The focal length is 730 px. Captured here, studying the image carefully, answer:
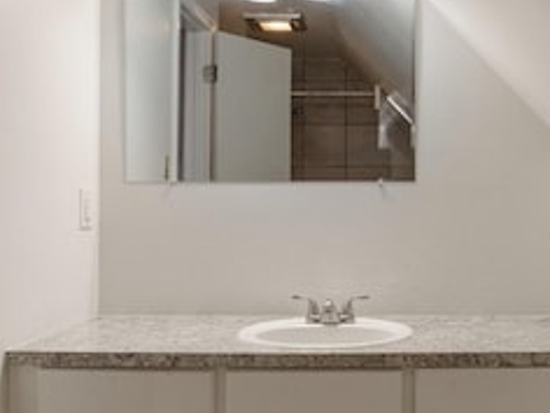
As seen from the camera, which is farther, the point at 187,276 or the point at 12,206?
the point at 187,276

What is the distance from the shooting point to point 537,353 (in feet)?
5.45

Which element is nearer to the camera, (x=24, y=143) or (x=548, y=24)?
(x=548, y=24)

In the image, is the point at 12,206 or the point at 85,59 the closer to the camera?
the point at 12,206

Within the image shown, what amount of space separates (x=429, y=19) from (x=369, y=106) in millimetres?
329

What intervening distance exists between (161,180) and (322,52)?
0.64 meters

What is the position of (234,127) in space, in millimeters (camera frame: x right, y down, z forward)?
(-118, -249, 2327)

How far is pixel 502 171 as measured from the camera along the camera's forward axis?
86.6 inches

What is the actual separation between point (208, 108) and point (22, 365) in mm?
945

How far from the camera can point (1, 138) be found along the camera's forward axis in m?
1.76

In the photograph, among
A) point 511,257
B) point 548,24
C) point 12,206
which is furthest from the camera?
point 511,257

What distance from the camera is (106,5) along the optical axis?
2375 millimetres

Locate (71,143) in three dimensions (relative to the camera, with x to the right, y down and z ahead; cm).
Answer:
(-57, -18, 215)

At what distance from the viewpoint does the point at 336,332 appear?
6.82 ft

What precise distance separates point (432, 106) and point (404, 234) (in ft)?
1.35

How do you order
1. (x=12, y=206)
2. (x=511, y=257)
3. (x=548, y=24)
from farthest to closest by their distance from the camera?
(x=511, y=257)
(x=12, y=206)
(x=548, y=24)

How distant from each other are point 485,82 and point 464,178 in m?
0.30

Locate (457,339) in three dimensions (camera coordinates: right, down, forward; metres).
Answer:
(0.48, 0.35, 1.85)

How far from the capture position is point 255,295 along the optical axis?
229cm

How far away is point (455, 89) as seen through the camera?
2.23 m

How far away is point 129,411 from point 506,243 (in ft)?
3.95

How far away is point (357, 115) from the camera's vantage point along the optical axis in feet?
7.41

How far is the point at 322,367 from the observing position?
172 cm
